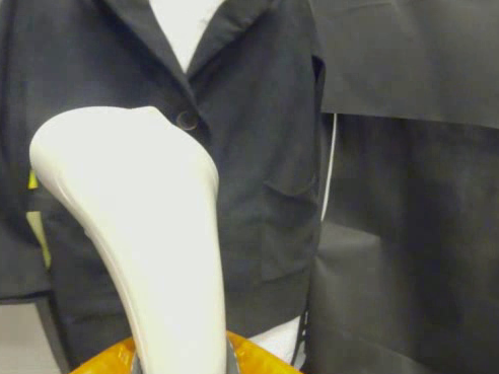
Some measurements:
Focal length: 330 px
For this image, is the spot at pixel [12, 348] less than 20 cm away from the camera?
No

Please identify which of the spot at pixel [394, 148] and the jacket at [241, 91] is nearest the camera.
jacket at [241, 91]

Which sits closer to the camera, the spot at pixel [54, 2] or the spot at pixel [408, 353], in this frame?
spot at pixel [54, 2]

What is the distance between the camera and the spot at pixel [102, 70] (centimetres)?
28.2

Determine whether the spot at pixel [251, 174] is positioned farther from the camera than the spot at pixel [394, 364].
No

Quick check: how far is the jacket at [241, 91] from the spot at pixel [251, 174] (centimetres)?
10.8

